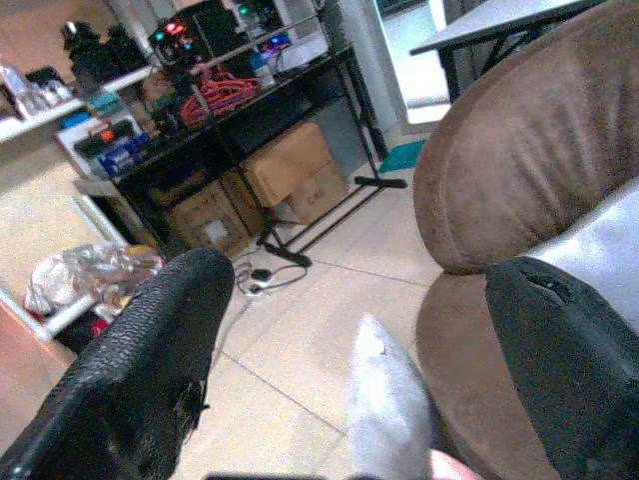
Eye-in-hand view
Operator: i need the depth for pixel column 118, row 273
Robot: Its depth is about 156.2cm.
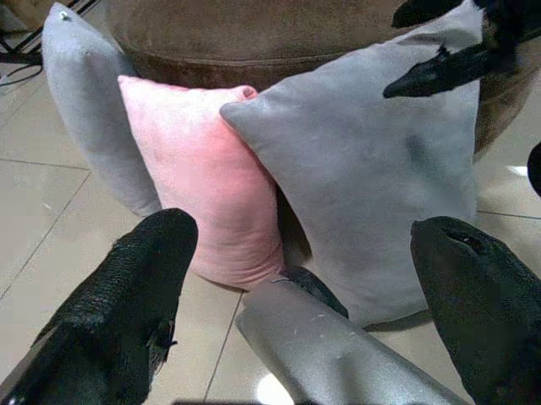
Operator: i need the depth for the pillows at pixel column 363, row 170
Robot: Its depth is about 35.7cm.
